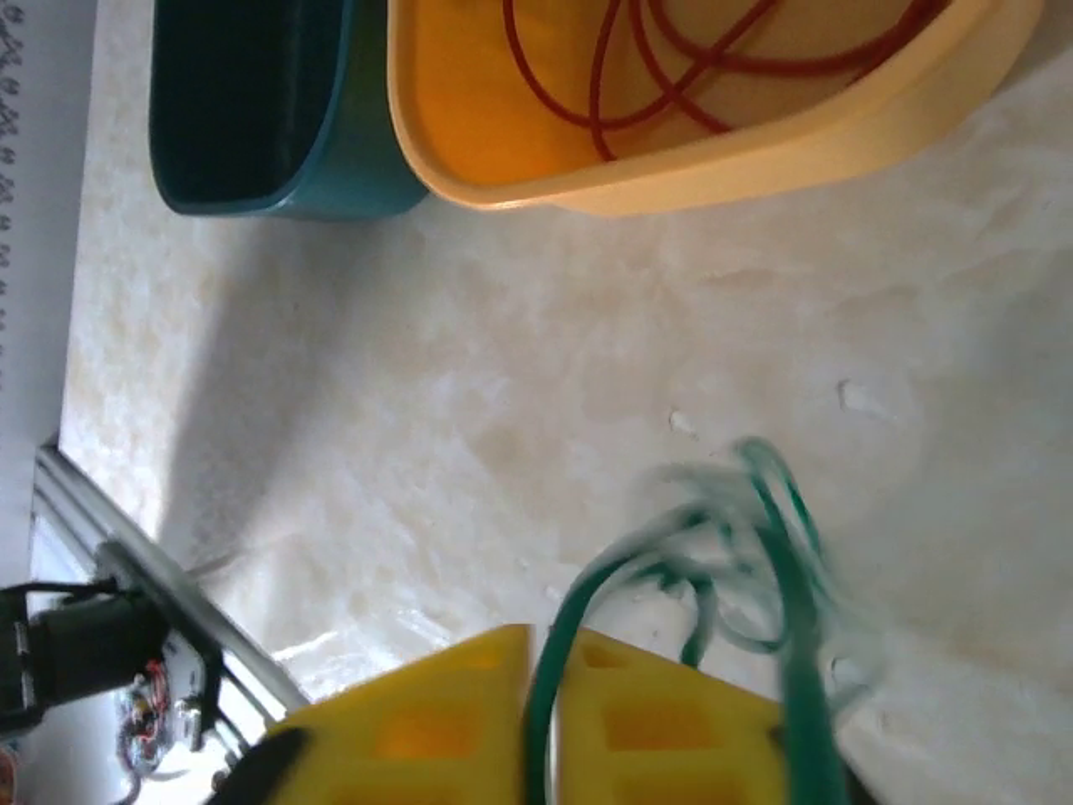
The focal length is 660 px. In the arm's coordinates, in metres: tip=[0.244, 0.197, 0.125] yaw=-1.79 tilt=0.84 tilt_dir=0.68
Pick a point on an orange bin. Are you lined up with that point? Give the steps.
Orange bin: pixel (704, 168)
Spot straight below the gripper: (813, 549)
Offset right in the image ≈ 0.001 m
Offset up in the image ≈ 0.086 m
Image right, in the arm's axes = (cos(yaw), sin(yaw)) = (cos(-1.79), sin(-1.79)) = (-0.217, -0.976)
Image up, in the arm's axes = (-sin(yaw), cos(yaw)) = (0.976, -0.217)
Move = offset right × image right + offset up × image up = 0.001 × (-0.217, -0.976) + 0.086 × (0.976, -0.217) = (0.084, -0.020) m
Goal = tip + move = (0.244, 0.197) + (0.084, -0.020) = (0.328, 0.177) m
Distance to move = √(0.084² + (-0.020)²) = 0.086 m
Lined up (within 0.02 m)? 0.086 ≥ 0.02, so no
